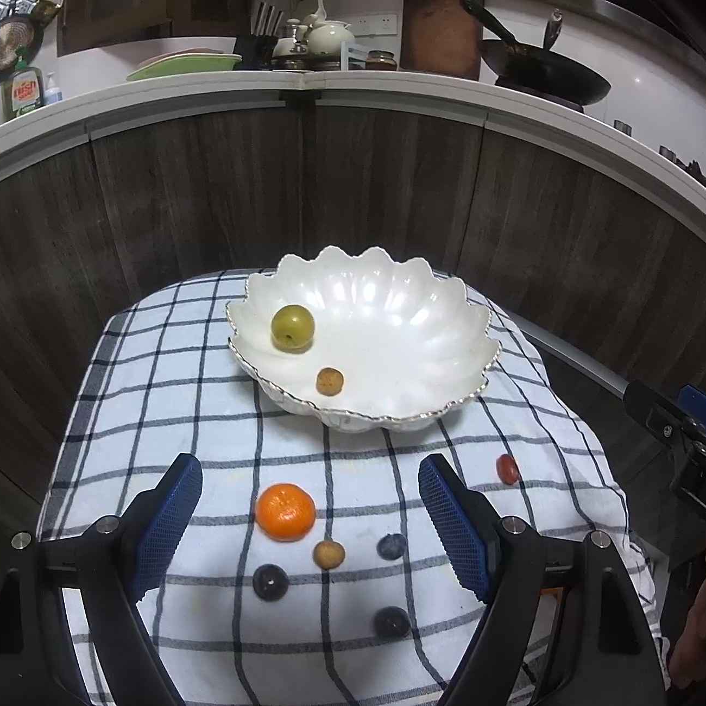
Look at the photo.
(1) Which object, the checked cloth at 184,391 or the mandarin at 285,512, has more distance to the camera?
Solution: My answer is the checked cloth.
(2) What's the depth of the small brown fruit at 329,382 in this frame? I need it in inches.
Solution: Roughly 12.6 inches from the viewpoint.
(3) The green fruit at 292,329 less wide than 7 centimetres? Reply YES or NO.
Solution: YES
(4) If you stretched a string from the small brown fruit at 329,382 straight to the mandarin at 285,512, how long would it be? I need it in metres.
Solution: Approximately 0.138 metres.
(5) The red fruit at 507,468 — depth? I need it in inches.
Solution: 10.1 inches, roughly.
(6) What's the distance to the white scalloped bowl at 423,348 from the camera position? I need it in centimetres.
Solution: Close to 38.3 centimetres.
